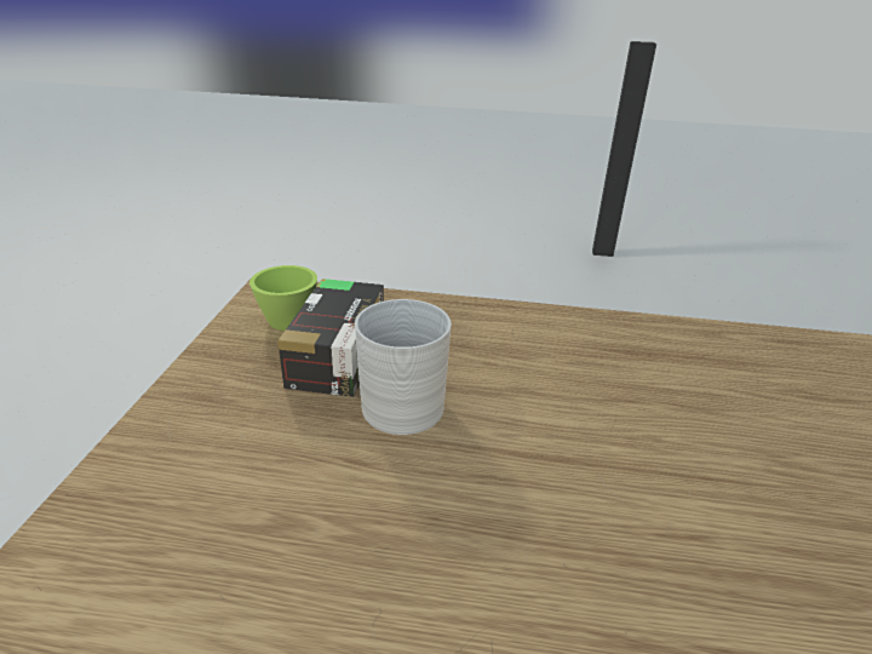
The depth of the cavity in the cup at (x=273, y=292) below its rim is 4 cm.
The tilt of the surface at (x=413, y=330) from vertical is 2°.
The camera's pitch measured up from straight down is 59°.
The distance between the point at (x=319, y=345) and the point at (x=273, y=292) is 16 cm.
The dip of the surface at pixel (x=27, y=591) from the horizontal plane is 0°.
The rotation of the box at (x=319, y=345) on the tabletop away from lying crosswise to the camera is 81°.
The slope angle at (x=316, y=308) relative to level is 0°.
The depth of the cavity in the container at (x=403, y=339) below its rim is 8 cm.
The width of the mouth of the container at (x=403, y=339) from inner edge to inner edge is 7 cm.
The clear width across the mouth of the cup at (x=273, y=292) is 6 cm.
